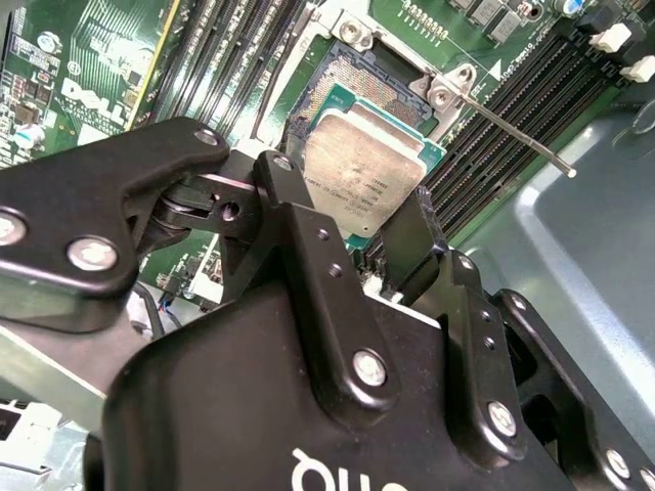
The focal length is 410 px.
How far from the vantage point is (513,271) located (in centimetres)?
18.8

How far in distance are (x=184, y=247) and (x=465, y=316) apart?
17.2cm

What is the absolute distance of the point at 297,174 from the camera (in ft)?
0.375

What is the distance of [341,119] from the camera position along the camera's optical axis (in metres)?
0.135

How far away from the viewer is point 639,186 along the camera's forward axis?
15.7 centimetres

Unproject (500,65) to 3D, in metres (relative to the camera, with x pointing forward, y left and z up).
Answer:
(0.170, -0.074, 0.075)

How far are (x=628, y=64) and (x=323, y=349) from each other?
0.170 m

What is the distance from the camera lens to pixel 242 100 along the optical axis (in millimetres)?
175

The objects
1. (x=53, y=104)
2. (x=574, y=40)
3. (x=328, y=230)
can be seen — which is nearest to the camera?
(x=328, y=230)

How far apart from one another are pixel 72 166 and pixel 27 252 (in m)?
0.024

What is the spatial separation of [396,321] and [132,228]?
6.0 centimetres

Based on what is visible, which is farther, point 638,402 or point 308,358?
point 638,402

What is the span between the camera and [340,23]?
155 mm

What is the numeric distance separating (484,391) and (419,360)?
0.014 m

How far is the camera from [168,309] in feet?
0.834

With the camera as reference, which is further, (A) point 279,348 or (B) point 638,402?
(B) point 638,402

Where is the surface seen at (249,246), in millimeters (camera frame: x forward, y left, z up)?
(114, 21, -1)

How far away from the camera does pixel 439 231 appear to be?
0.455 feet

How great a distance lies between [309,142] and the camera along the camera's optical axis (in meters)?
0.140

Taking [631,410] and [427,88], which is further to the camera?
[427,88]

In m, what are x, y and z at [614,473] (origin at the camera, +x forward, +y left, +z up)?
(0.080, -0.058, -0.046)

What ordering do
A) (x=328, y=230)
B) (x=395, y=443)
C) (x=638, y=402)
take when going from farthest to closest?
1. (x=638, y=402)
2. (x=328, y=230)
3. (x=395, y=443)
